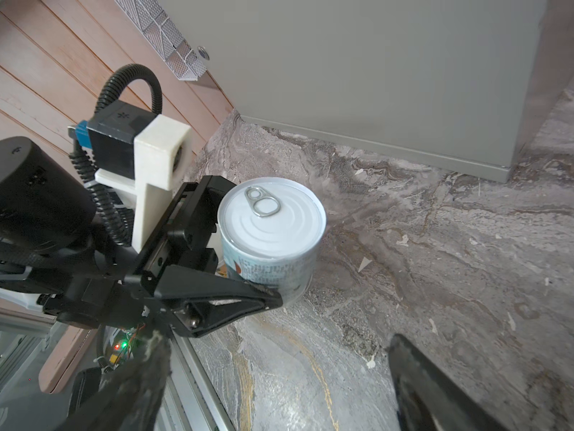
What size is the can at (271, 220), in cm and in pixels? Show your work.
Actual size: about 7.9 cm
Endpoints: (254, 282), (283, 178)
Size in the image = sqrt((283 - 254)^2 + (282 - 178)^2) = 108 px
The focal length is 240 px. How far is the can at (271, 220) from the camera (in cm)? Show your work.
Depth = focal length * actual size / size in the image = 240 * 7.9 / 108 = 17.6 cm
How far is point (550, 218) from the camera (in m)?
0.21
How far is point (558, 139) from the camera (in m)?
0.24
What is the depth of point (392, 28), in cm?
20.0
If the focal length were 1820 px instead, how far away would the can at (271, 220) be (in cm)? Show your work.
Depth = focal length * actual size / size in the image = 1820 * 7.9 / 108 = 133.1 cm
